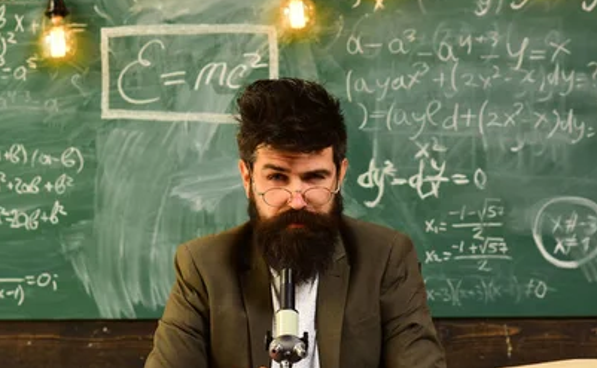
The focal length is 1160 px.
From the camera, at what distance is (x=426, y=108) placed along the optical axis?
423cm

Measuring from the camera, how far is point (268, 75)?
4.24 meters

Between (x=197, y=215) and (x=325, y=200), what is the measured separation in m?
1.38

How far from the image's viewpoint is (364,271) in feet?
9.97

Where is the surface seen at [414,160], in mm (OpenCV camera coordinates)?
(421, -86, 4222)

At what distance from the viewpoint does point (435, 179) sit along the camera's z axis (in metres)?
4.21

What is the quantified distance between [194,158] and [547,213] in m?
1.29

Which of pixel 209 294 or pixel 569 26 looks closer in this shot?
pixel 209 294

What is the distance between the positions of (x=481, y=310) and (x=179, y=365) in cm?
159

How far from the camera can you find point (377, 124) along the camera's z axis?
4.24m

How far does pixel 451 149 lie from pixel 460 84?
24cm

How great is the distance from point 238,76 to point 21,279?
3.58 ft

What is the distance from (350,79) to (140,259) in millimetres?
1010

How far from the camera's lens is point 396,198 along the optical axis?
421 centimetres

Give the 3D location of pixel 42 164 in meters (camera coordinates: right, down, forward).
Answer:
(-0.94, -0.07, 4.24)

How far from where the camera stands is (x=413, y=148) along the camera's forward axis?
13.9 ft

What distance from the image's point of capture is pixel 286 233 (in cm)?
286

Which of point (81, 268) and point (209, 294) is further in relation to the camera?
point (81, 268)

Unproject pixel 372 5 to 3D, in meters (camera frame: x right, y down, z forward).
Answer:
(0.27, -0.65, 4.26)

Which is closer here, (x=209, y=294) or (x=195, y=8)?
(x=209, y=294)

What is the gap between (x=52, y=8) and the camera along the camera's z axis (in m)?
4.22
